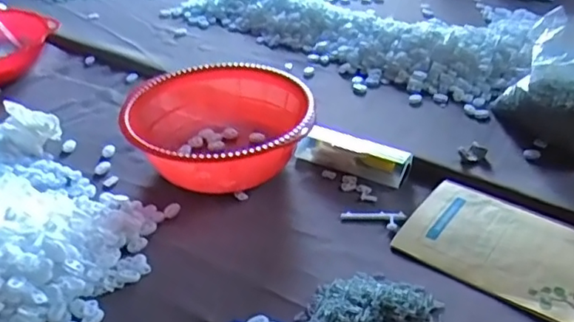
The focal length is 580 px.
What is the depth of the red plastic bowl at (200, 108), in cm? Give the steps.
Edge pixels: (118, 128), (315, 105)
True size ~ 25.7 cm
Size in the image = sqrt((315 - 118)**2 + (128 - 105)**2) = 198 px
Depth = focal length * true size / size in the image = 580 * 25.7 / 198 = 75.3 cm
